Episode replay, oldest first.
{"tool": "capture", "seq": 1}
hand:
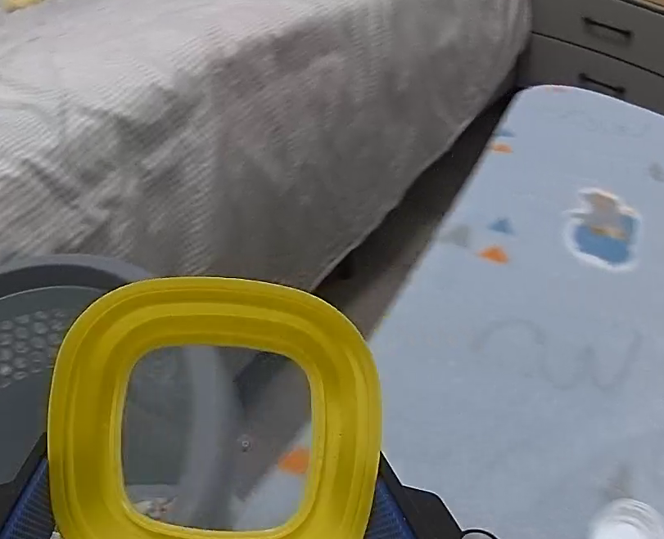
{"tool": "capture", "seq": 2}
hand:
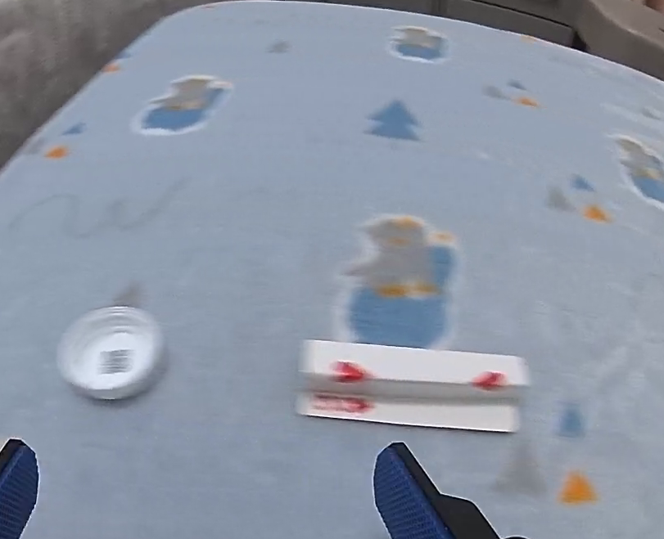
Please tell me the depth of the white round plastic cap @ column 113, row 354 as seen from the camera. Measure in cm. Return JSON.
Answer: {"estimate_cm": 19.3}
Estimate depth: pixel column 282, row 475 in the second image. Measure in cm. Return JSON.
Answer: {"estimate_cm": 16.6}
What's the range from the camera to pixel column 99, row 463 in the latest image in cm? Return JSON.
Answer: {"estimate_cm": 16.0}
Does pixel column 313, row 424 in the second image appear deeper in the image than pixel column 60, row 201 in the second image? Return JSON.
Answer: {"estimate": false}
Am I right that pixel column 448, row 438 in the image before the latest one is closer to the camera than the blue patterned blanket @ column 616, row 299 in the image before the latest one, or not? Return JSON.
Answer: {"estimate": true}
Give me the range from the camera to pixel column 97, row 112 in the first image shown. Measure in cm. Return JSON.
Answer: {"estimate_cm": 39.5}
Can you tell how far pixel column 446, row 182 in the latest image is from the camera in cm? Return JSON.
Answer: {"estimate_cm": 28.5}
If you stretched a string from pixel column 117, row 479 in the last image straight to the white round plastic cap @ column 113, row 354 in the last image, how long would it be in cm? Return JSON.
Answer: {"estimate_cm": 5.6}
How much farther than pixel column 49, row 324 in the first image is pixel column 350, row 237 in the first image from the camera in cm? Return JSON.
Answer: {"estimate_cm": 48.0}
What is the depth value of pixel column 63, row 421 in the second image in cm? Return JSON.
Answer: {"estimate_cm": 17.0}
